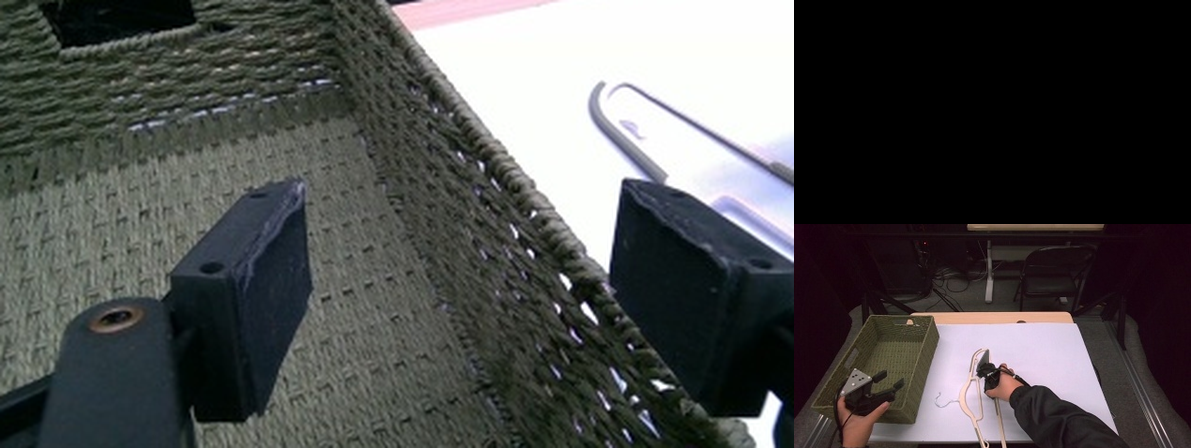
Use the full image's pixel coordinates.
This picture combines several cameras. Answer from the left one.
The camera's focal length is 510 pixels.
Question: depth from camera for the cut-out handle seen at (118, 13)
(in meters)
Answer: Roughly 1.36 meters from the viewpoint.

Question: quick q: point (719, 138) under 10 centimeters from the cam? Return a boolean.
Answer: False

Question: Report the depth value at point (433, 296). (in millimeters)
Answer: Close to 266 millimeters.

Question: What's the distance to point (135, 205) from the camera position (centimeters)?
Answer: Depth: 32 centimeters.

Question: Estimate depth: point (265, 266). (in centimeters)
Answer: Close to 8 centimeters.

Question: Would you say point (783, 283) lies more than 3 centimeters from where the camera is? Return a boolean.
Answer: True

